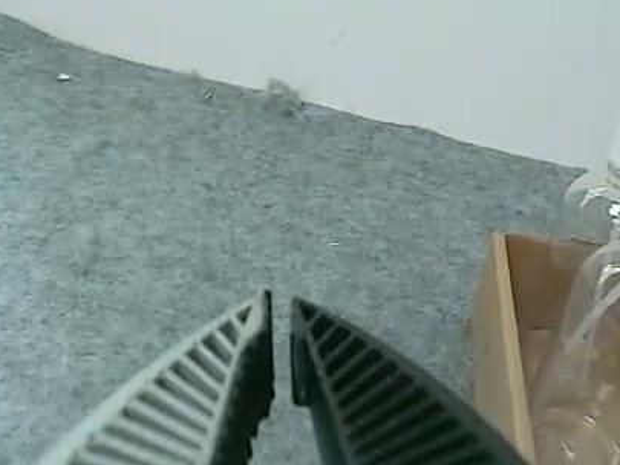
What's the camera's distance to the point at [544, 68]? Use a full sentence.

In this image, the depth of the point at [544, 68] is roughly 48.0cm.

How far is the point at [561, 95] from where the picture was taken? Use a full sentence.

In this image, the depth of the point at [561, 95] is roughly 49.0cm.

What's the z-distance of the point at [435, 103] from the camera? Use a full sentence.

Relative to the camera, the point at [435, 103] sits at a depth of 52.7cm.

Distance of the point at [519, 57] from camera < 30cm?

No

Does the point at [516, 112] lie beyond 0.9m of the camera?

No

